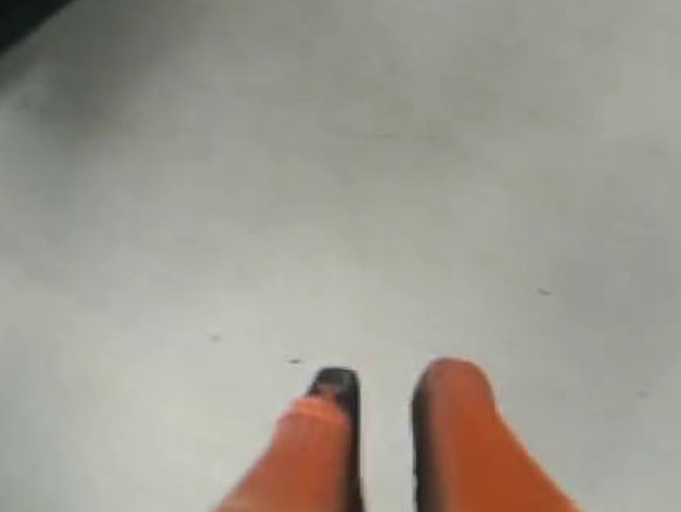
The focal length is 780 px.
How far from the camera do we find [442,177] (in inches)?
11.14

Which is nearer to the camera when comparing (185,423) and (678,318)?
(678,318)

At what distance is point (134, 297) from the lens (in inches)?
14.09

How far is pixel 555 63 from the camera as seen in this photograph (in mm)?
258

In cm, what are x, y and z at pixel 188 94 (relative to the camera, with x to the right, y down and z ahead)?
(-6.2, -6.6, 32.4)

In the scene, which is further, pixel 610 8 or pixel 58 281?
pixel 58 281

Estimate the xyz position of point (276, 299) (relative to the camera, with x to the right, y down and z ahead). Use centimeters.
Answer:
(-2.6, 1.7, 32.4)

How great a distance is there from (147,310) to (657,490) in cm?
22.0

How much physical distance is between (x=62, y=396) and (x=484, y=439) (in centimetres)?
33.2

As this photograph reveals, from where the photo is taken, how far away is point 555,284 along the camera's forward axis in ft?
0.896

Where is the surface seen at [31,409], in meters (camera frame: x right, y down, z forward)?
(-0.148, 0.073, 0.398)

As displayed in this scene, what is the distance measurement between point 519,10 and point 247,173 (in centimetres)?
12.5

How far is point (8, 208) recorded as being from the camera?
380 mm

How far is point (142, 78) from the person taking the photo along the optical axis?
0.331 m

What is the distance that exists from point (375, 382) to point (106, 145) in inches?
6.07

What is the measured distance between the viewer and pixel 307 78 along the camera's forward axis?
0.299m

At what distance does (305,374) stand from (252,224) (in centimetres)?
6.5

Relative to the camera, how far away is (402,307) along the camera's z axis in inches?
11.84

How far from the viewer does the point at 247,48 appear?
1.010ft

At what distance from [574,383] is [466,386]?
0.186 m

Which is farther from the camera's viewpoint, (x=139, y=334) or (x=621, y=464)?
(x=139, y=334)
